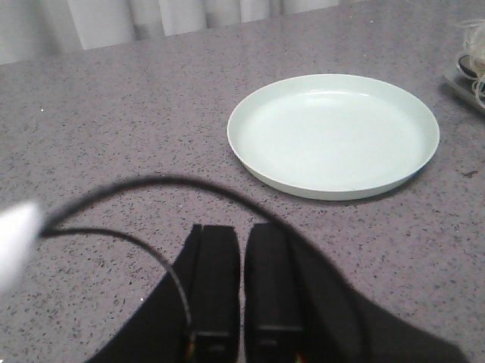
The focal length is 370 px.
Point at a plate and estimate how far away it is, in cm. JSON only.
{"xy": [319, 136], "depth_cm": 35.2}
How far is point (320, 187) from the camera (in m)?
0.300
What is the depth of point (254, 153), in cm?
33.9
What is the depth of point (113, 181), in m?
0.334
